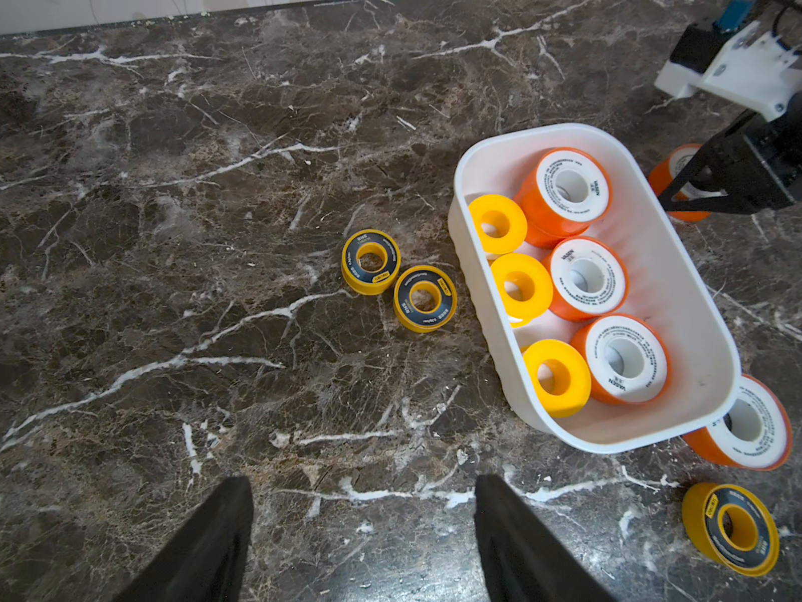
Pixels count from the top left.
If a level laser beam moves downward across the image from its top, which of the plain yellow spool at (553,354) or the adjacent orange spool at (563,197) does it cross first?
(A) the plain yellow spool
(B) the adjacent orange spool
B
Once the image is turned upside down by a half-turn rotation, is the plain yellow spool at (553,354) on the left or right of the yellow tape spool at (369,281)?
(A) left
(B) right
A
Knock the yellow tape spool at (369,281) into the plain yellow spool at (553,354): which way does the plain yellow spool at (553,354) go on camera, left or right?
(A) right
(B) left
A
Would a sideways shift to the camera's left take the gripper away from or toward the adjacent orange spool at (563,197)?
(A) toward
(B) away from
B
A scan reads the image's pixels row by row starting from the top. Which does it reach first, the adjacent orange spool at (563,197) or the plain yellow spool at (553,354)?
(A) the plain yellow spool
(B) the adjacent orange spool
B
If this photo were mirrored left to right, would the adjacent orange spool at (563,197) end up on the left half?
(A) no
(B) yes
B
